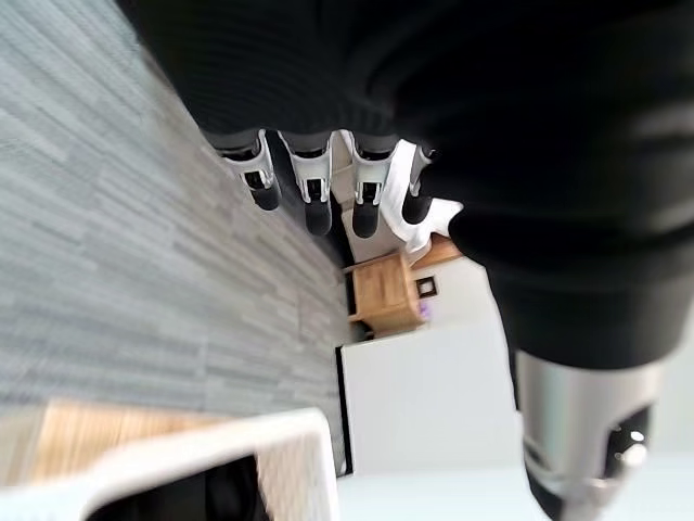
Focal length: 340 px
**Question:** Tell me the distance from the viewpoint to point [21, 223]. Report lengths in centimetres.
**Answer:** Approximately 56.3 centimeters.

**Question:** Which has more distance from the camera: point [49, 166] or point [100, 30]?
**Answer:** Point [100, 30].

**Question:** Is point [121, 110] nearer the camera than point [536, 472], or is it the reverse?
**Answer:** Point [536, 472].

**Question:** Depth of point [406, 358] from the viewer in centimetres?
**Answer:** Approximately 150.4 centimeters.

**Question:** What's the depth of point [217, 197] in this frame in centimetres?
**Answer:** Approximately 106.5 centimeters.

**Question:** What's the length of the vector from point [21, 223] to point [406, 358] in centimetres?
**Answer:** Approximately 130.8 centimeters.

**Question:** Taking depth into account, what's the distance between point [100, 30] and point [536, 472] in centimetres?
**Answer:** Approximately 112.1 centimeters.

